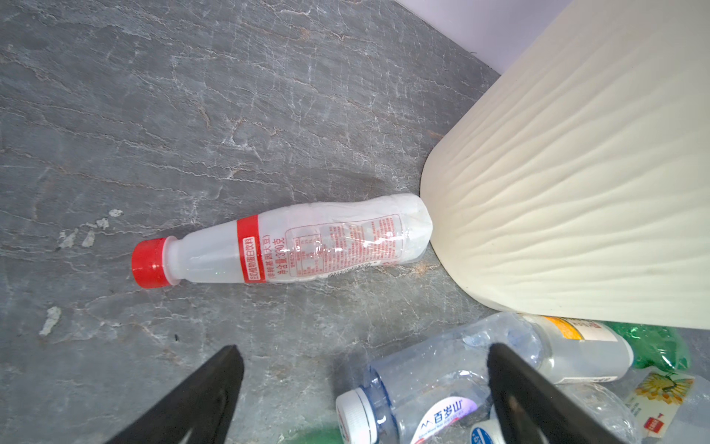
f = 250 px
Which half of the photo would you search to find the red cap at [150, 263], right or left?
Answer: left
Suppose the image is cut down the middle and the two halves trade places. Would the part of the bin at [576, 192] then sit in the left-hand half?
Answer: yes
